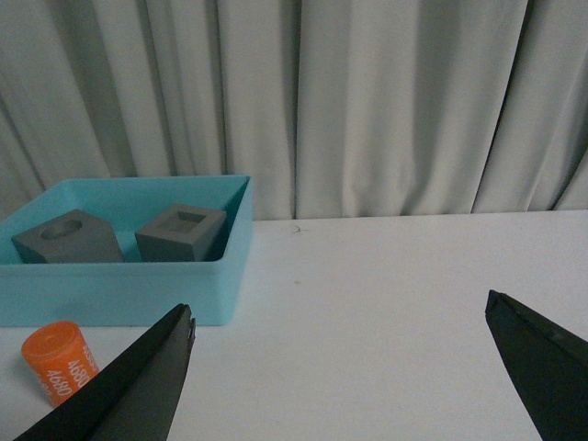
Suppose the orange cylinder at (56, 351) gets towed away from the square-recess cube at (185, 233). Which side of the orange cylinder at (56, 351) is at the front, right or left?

Left.

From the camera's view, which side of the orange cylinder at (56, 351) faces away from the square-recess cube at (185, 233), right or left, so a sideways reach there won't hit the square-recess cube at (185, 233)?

Left.

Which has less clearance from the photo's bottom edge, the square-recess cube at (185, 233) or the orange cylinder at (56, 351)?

The orange cylinder.

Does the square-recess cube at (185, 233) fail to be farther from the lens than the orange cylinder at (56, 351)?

No.

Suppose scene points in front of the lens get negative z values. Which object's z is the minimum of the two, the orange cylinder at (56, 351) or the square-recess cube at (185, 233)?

The square-recess cube.

